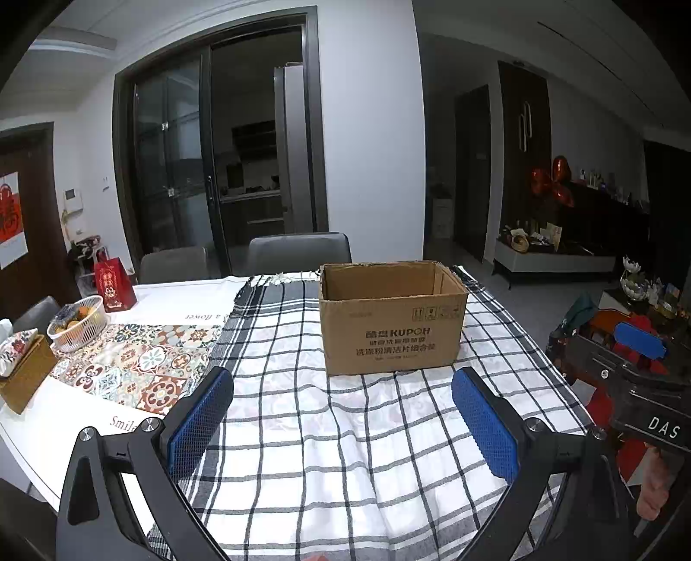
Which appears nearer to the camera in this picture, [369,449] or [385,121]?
[369,449]

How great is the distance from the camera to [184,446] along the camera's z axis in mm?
64

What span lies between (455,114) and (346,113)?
259.5 centimetres

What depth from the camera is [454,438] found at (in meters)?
0.313

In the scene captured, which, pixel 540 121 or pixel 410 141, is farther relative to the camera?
pixel 540 121

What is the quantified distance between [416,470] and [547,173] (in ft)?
9.577

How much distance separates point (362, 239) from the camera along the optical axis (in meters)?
1.597

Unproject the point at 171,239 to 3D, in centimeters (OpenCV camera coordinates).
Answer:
(-127.7, -40.4, 165.8)

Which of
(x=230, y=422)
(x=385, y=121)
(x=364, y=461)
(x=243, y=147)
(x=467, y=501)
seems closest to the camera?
(x=467, y=501)

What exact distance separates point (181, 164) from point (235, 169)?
7.217 feet

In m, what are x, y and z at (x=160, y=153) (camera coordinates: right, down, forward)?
(-1.274, -0.984, 1.349)

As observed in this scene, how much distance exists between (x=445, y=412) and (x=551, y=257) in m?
2.565

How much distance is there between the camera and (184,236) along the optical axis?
1659 mm

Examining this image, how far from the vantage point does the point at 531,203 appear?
6.869 ft

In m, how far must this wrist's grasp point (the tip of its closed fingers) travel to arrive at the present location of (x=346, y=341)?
0.280

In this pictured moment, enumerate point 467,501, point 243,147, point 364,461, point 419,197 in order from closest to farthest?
point 467,501 < point 364,461 < point 419,197 < point 243,147

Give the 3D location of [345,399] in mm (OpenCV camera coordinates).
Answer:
(5, 169, 400)

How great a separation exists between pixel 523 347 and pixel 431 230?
3.333m

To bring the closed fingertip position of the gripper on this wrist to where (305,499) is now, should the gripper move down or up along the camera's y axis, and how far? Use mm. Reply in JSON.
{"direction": "down", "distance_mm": 216}

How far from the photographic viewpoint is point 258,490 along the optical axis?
25.7 centimetres

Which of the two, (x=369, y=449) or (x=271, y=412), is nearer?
(x=369, y=449)

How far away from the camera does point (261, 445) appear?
1.055 feet

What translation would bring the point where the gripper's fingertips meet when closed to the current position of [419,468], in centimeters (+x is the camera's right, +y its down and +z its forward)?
(10.0, 19.2, 14.8)

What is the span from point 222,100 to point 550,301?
4.619 metres

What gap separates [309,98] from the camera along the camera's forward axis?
119.7 centimetres

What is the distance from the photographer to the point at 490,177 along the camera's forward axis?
232.4 cm

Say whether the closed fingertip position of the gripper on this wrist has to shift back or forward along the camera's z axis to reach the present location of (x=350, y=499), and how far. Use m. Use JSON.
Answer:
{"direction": "forward", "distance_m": 0.118}
